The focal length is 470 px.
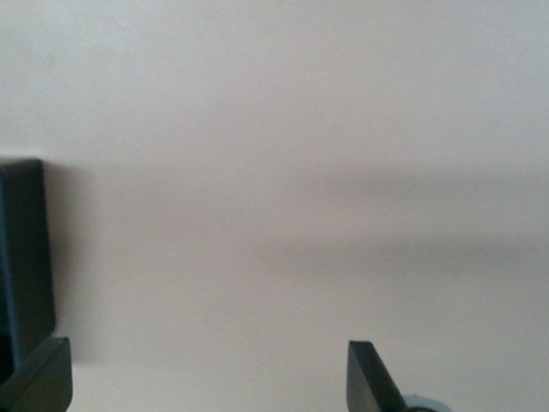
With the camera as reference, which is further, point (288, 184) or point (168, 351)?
point (168, 351)

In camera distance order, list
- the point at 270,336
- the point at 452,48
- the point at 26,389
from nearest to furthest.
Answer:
the point at 26,389, the point at 452,48, the point at 270,336

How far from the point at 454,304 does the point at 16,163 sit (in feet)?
1.643

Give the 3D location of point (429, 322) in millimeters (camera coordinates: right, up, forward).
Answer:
(175, -132, 553)

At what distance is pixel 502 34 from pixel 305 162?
9.25 inches

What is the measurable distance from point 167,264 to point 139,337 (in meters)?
0.102

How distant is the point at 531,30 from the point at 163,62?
0.377 metres

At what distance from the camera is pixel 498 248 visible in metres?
0.529

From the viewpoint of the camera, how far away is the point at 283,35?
1.576ft

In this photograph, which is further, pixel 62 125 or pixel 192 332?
pixel 192 332

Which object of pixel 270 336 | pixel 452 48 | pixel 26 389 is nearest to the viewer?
pixel 26 389

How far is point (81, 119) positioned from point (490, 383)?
55.6 centimetres

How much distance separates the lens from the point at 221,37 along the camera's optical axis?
48.2cm

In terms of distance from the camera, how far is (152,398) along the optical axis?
0.588 m

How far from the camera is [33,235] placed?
49.7 centimetres

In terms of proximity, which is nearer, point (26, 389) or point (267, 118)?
point (26, 389)

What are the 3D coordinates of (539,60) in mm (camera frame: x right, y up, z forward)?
(267, 148, 480)

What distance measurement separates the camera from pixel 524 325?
0.550 m

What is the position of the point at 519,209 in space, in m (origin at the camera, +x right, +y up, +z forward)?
(0.261, -0.003, 0.518)

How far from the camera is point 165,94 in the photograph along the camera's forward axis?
49.7 centimetres

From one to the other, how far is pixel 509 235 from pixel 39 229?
518 mm

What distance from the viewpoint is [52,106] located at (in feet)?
1.652

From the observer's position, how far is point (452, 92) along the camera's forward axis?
0.490m
